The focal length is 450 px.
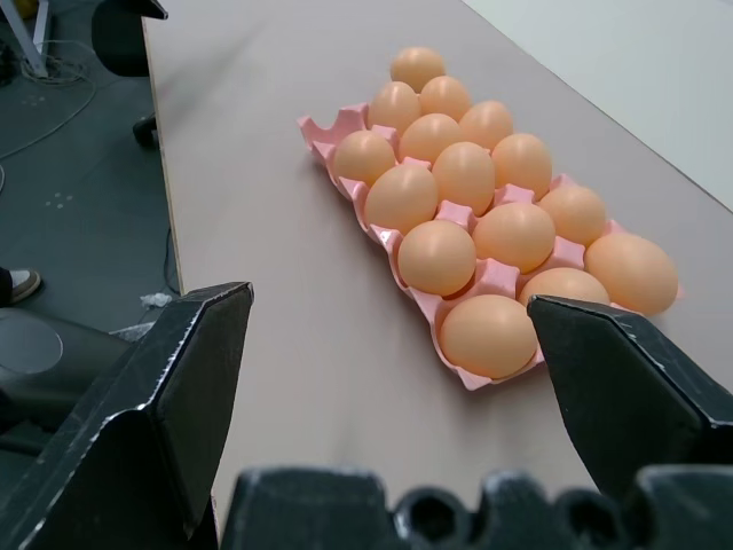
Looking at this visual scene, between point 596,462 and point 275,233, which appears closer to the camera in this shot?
point 596,462

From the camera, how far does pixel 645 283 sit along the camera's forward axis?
22.3 cm

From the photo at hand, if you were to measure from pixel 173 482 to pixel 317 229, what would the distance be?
0.24m

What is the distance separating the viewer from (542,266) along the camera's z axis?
0.24 meters

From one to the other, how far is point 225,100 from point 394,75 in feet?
0.50

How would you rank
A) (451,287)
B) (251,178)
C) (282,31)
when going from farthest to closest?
1. (282,31)
2. (251,178)
3. (451,287)

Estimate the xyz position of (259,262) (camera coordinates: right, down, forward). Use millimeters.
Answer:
(-62, -6, 276)

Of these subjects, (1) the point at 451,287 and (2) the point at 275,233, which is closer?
(1) the point at 451,287

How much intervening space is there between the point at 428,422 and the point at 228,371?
0.15m

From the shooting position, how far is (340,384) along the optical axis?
223mm

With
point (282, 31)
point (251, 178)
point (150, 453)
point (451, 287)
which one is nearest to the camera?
point (150, 453)

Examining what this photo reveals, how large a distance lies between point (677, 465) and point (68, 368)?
1.402ft

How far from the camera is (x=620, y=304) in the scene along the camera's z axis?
0.23 metres

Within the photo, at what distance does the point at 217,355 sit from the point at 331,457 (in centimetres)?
14.1

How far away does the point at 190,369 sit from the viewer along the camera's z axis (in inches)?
2.53

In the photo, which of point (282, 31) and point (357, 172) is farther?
point (282, 31)

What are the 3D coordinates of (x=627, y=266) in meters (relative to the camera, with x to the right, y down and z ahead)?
(0.134, -0.003, 0.227)

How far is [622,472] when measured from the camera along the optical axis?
70 millimetres

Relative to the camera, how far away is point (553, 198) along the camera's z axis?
256 millimetres

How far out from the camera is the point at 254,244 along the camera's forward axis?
11.24 inches

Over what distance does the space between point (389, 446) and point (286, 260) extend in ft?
0.42

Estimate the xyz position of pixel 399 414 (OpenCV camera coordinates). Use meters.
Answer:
(0.018, 0.067, 0.213)

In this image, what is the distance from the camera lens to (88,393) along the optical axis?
2.27 inches
